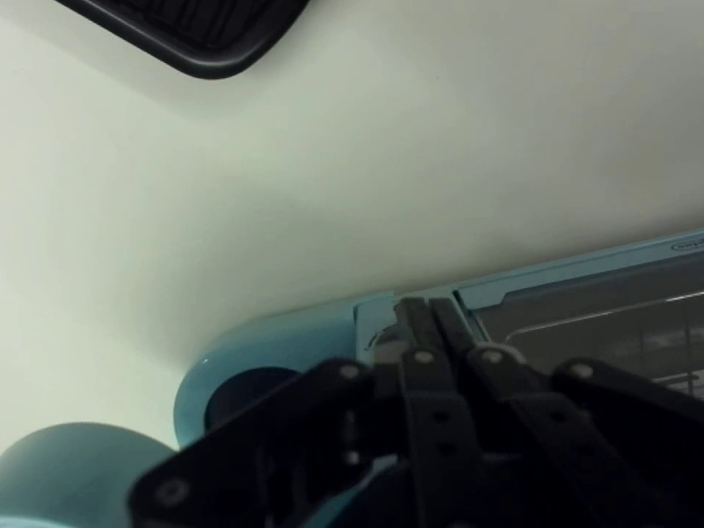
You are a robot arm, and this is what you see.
Query: Tell me the distance from the viewpoint to the spot at pixel x=31, y=456. Use mm. Roughly is fine.
Result: Approximately 201 millimetres
Query: I want to know how far the spot at pixel x=34, y=239 is from the camera. Use mm. Roughly is fine.
Result: Approximately 332 millimetres
Query: Tell me how far it is between the spot at pixel x=446, y=367 and the spot at pixel x=34, y=239. Use mm. Roughly is fine.
Result: Approximately 307 millimetres
Query: The spot at pixel x=614, y=28 or the spot at pixel x=446, y=367, farther from camera?
Result: The spot at pixel x=614, y=28
Query: From this vantage point, how far off is the spot at pixel x=121, y=320? Use mm. Roughly is fine.
Result: Approximately 350 millimetres
Query: Work out how far the spot at pixel x=273, y=115 is from the camera's viewpoint. Use mm. Roughly is fine.
Result: Approximately 308 millimetres
Query: Determine the distance from the spot at pixel x=121, y=320 to the spot at pixel x=232, y=154. Use mm. Roughly is fine.
Result: Approximately 136 millimetres
